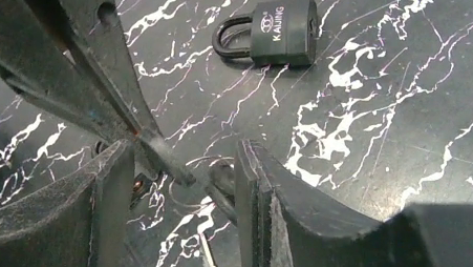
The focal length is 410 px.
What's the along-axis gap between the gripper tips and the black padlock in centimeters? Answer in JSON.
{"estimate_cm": 16.6}
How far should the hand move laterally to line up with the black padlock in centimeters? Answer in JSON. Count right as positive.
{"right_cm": 7.3}
